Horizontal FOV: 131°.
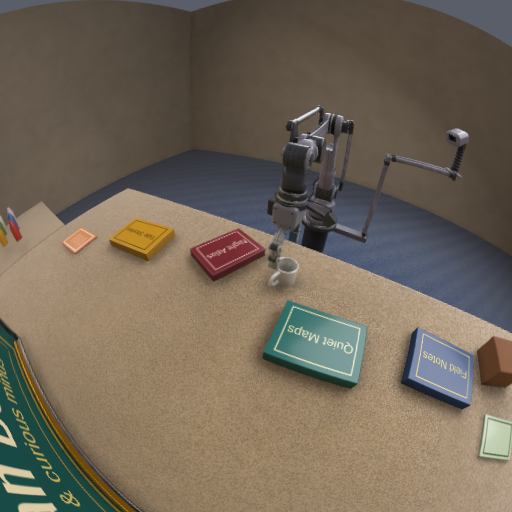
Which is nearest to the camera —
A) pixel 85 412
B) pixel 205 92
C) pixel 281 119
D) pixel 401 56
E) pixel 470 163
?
pixel 85 412

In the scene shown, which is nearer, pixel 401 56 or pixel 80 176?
pixel 401 56

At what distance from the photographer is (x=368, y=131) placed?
10.336ft

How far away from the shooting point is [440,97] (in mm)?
2071

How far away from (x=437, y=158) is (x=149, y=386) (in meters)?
4.540

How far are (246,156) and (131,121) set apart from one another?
2.635 metres

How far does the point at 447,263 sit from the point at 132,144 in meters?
5.747

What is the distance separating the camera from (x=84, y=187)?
3115mm

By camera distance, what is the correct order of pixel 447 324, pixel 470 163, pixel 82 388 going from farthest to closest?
pixel 470 163 → pixel 447 324 → pixel 82 388

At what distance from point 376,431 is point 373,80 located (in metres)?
4.319

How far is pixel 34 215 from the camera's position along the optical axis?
56.69 inches

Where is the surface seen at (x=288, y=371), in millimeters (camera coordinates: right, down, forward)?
(72, 257, 448)

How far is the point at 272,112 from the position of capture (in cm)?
379.7

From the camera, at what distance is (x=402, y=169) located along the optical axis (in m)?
3.199

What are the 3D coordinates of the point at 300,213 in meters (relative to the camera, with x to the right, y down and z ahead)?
(0.090, -0.086, 0.441)

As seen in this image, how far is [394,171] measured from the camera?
10.843 feet

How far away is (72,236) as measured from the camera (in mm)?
775

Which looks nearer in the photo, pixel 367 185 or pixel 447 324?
pixel 447 324

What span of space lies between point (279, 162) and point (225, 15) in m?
3.691

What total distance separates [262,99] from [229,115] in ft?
2.940

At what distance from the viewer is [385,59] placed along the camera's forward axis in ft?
7.184

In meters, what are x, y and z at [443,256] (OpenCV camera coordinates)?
(2.537, 0.007, 2.282)

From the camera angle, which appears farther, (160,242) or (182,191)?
(182,191)
